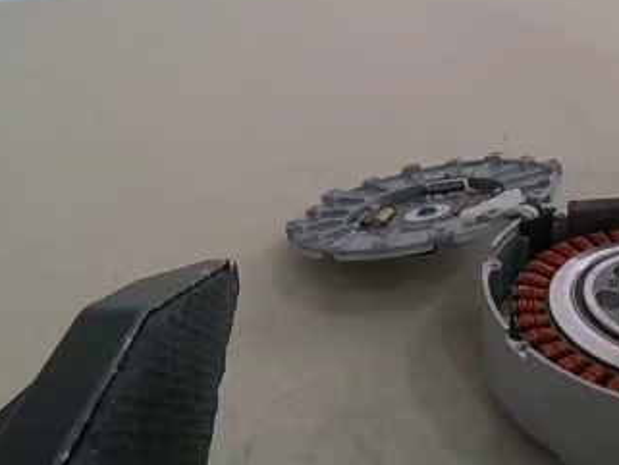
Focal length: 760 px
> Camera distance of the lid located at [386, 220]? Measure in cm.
24.7 centimeters
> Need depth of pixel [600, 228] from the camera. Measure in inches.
8.6 inches
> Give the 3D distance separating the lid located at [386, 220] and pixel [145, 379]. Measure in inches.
6.9 inches
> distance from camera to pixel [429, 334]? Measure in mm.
219 millimeters
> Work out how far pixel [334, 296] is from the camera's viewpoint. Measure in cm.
24.1 centimeters
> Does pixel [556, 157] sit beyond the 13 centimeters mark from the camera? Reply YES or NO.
YES
